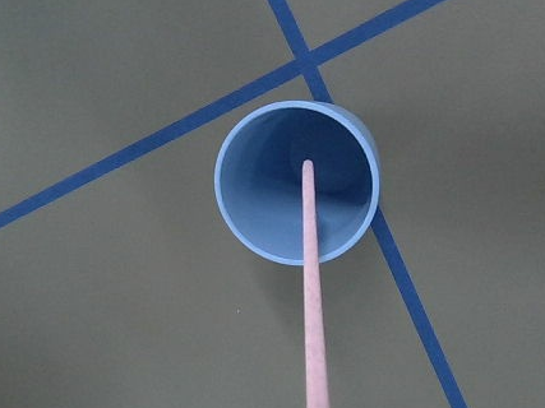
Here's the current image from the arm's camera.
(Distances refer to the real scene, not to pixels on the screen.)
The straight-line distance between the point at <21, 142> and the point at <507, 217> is 336 mm.
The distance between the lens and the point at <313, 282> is 215 mm.
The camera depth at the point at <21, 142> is 429 mm.
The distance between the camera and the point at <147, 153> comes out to 407 mm.
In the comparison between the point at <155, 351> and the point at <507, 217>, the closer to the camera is the point at <507, 217>.
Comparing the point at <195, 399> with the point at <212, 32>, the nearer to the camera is the point at <212, 32>.
